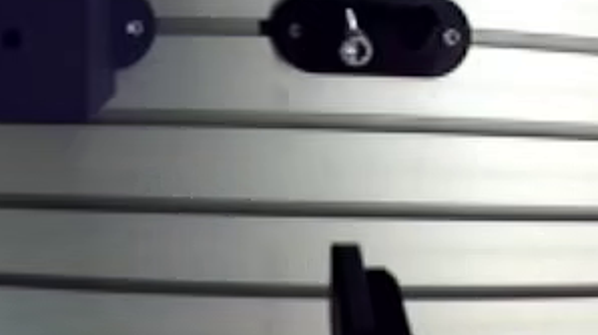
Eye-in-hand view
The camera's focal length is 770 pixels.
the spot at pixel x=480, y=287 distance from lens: 45.3 cm
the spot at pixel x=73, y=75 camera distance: 33.7 cm
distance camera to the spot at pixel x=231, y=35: 40.9 cm
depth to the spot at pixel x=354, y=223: 43.5 cm
